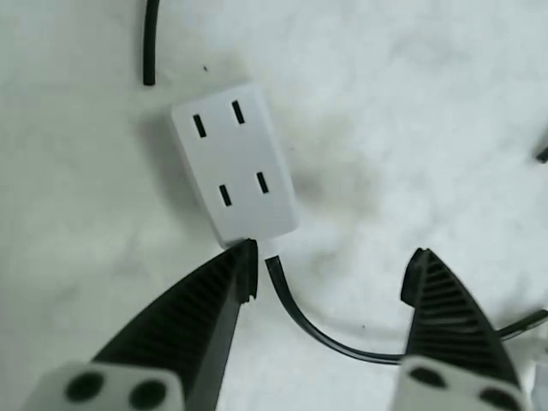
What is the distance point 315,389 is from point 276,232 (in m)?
0.073

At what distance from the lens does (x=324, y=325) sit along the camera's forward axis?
148 millimetres

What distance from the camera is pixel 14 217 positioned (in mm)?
138

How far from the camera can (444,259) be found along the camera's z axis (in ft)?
0.475

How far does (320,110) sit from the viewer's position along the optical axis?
135 mm

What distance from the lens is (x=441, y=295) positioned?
0.101 metres

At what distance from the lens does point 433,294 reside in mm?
102

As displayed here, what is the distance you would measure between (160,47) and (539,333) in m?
0.176

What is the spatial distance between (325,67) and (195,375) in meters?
0.103

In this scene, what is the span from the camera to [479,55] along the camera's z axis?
13.4 centimetres

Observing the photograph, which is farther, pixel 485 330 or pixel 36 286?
pixel 36 286

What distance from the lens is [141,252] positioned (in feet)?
0.462

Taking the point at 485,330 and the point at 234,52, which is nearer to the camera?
the point at 485,330

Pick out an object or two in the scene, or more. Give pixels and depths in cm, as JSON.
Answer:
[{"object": "white outlet socket", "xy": [233, 163], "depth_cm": 11.6}]

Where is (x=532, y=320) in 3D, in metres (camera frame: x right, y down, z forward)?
(0.100, 0.046, 0.148)

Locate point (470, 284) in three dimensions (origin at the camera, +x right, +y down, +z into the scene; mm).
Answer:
(75, 31, 147)

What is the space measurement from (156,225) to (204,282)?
4.3cm
